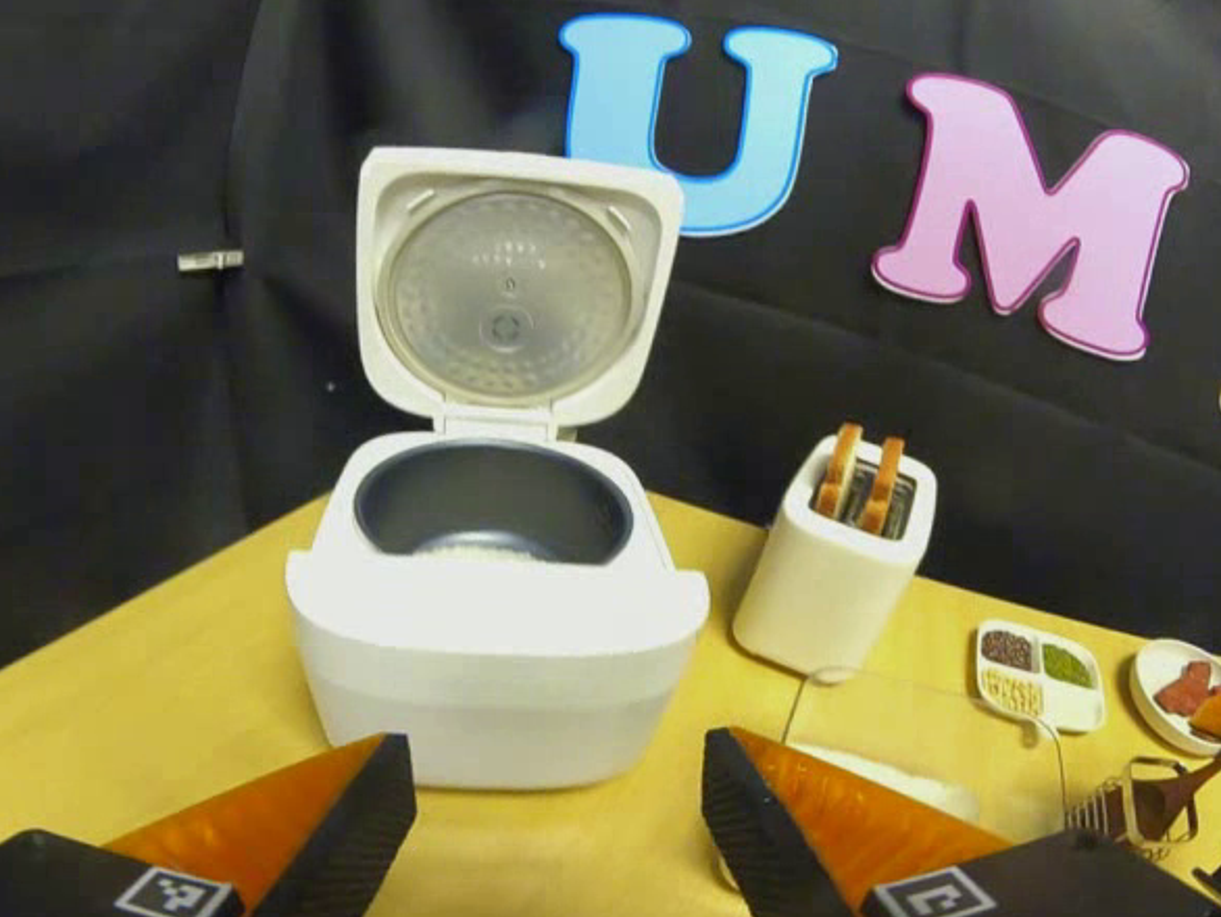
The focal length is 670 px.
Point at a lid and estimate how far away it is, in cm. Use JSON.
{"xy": [513, 244], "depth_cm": 47.8}
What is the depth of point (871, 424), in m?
0.704
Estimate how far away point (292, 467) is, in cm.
101.5
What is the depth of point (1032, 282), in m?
0.563
